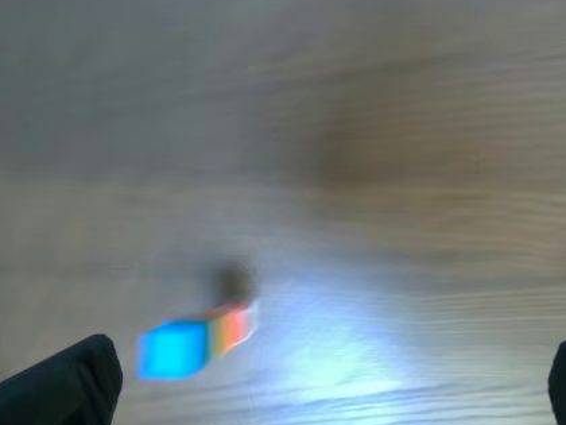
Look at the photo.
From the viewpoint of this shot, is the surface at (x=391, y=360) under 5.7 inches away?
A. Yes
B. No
B

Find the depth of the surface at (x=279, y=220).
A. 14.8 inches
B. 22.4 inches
A

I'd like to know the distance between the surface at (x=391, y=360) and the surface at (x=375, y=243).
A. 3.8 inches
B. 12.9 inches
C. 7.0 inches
A

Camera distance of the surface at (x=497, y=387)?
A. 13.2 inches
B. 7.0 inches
A

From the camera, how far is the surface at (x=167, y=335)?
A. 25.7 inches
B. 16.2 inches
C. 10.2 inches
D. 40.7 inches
C

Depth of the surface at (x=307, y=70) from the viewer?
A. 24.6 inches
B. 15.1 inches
B

